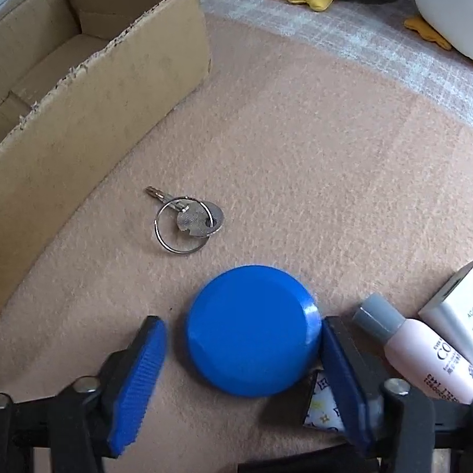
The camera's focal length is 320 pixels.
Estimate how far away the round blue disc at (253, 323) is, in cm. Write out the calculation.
Actual size ≈ 4.8 cm
Endpoints: (245, 396), (260, 265)
Size in pixels = √((260 - 245)² + (396 - 265)²) = 132 px
Depth = focal length · actual size / size in pixels = 320 · 4.8 / 132 = 11.6 cm
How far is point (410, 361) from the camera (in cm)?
9.6
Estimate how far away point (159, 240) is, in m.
0.140
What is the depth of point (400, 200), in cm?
14.0
